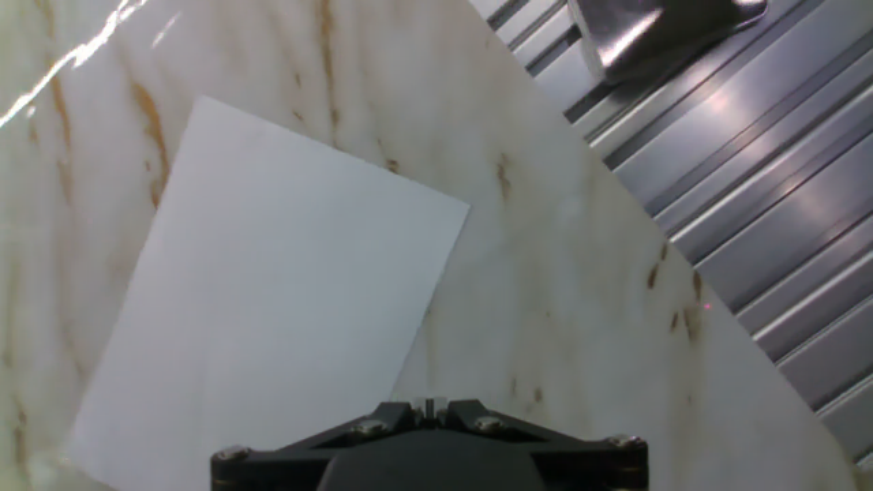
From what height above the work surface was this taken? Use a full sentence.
The camera is 40.8cm above the work surface.
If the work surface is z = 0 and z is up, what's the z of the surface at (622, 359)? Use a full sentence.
The surface at (622, 359) is 0.0cm above the work surface.
